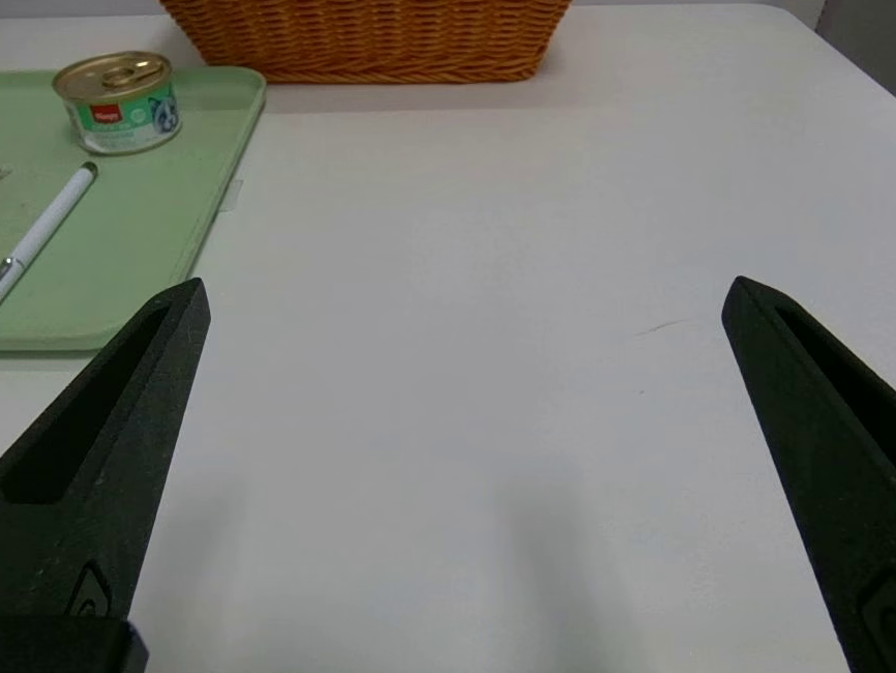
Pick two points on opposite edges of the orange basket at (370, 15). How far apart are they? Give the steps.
True span ≈ 24.0 cm
Edge pixels: (172, 18), (562, 18)
Span in the image = 562 - 172 = 390 px
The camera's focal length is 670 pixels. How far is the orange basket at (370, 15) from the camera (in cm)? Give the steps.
Distance = focal length × true span / span in the image = 670 × 24.0 / 390 = 41.2 cm
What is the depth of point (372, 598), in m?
0.189
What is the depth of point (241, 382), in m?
0.250
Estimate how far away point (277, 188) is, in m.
0.347
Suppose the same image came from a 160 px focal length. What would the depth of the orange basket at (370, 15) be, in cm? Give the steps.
Distance = focal length × true span / span in the image = 160 × 24.0 / 390 = 9.8 cm
